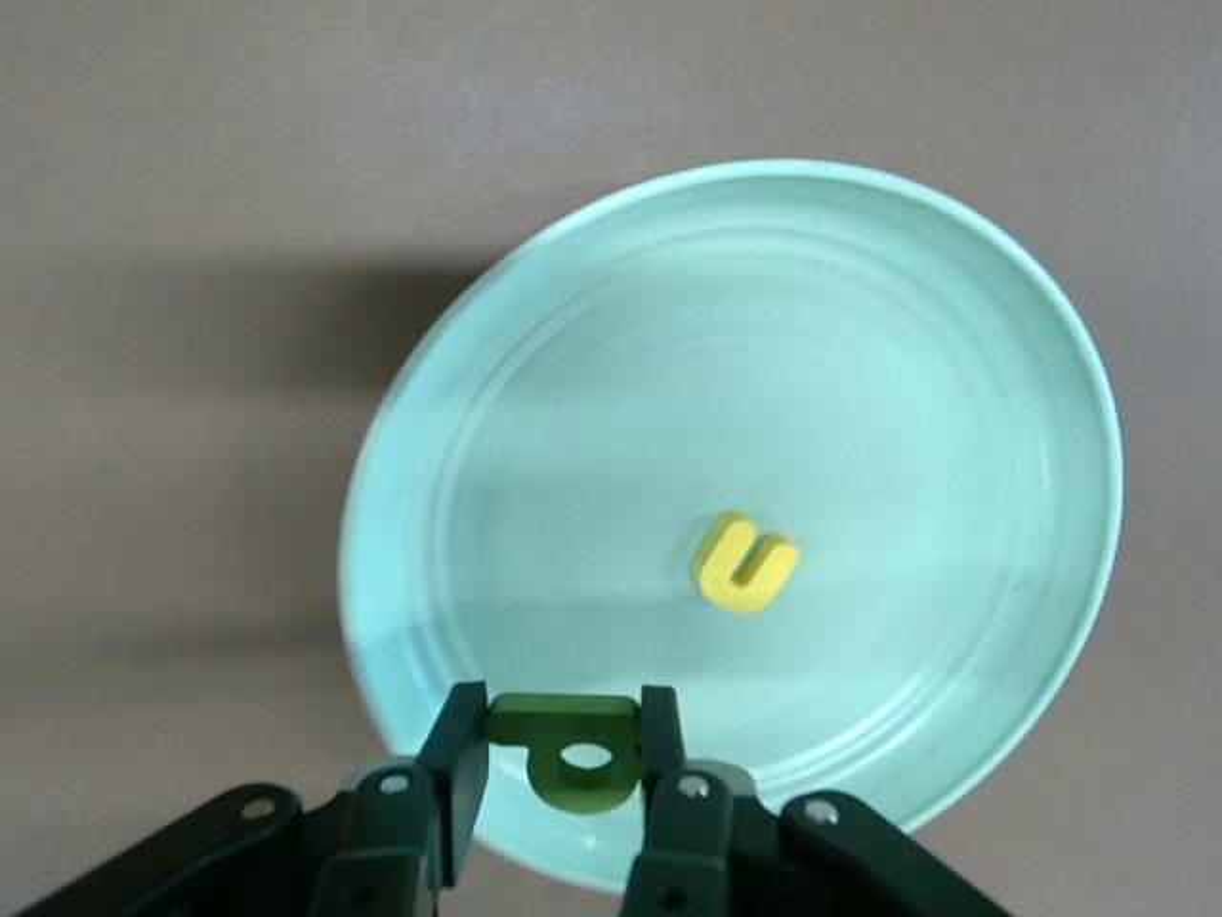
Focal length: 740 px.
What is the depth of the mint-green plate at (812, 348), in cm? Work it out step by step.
Actual span: about 19.0 cm
Opposite edges: (374, 421), (1117, 533)
Apparent span = sqrt((1117 - 374)^2 + (533 - 421)^2) = 751 px
Depth = focal length * actual span / apparent span = 740 * 19.0 / 751 = 18.7 cm
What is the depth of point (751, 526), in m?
0.20
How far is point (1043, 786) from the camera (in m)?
0.25
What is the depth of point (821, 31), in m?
0.17
